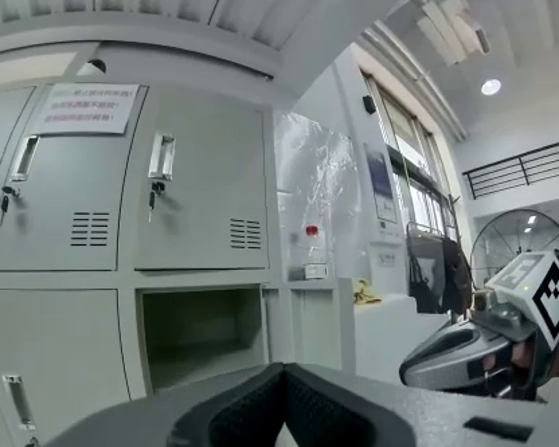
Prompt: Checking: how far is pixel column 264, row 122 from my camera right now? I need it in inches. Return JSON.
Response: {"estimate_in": 21.3}

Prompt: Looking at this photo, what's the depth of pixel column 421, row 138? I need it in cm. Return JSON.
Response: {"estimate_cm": 399.5}

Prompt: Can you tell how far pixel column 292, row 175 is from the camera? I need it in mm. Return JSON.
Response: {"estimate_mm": 640}

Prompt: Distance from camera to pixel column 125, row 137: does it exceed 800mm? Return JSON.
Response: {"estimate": false}

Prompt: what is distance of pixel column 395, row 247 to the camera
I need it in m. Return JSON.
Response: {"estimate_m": 1.541}

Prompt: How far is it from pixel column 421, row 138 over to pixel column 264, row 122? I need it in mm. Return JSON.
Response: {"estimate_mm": 4996}

